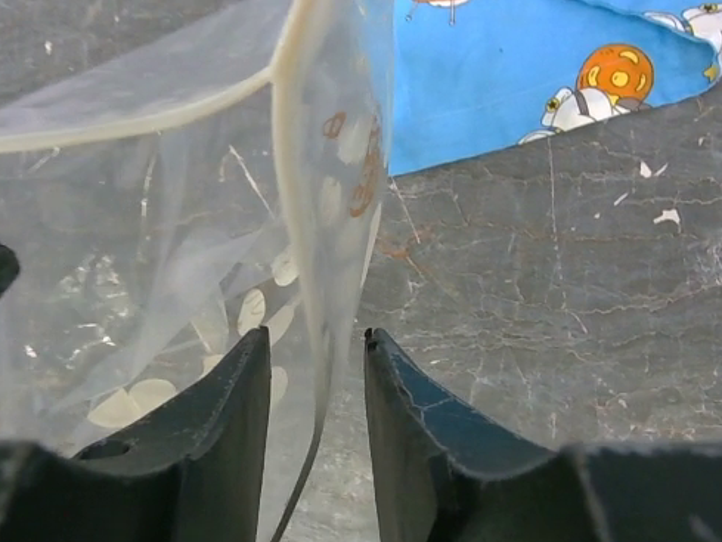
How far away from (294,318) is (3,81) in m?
0.334

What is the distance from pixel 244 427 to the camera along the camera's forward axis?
0.088m

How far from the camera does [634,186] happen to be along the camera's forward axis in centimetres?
28.9

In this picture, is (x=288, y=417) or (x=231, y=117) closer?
(x=288, y=417)

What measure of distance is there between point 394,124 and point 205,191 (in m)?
0.132

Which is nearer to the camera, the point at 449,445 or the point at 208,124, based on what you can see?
the point at 449,445

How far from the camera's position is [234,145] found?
36.9cm

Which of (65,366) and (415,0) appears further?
(65,366)

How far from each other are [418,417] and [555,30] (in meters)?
0.275

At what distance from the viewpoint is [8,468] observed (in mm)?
32

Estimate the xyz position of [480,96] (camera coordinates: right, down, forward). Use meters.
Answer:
(0.064, -0.094, 0.315)

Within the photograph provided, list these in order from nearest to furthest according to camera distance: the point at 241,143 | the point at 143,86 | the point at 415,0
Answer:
the point at 415,0 < the point at 241,143 < the point at 143,86

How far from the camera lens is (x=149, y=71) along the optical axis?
400 mm

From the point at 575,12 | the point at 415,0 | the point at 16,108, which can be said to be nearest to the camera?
the point at 575,12

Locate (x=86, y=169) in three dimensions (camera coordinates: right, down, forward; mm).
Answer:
(-204, -76, 413)

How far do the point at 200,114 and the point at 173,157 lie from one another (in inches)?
1.35

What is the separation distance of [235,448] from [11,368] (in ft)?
1.400

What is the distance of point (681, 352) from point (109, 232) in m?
0.357

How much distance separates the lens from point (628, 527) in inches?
1.28

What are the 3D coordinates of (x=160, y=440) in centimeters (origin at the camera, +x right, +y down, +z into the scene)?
(-2.7, 2.3, 7.6)

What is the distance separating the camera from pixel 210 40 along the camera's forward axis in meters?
0.384

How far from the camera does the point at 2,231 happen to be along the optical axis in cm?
43.9

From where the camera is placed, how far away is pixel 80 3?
430 millimetres
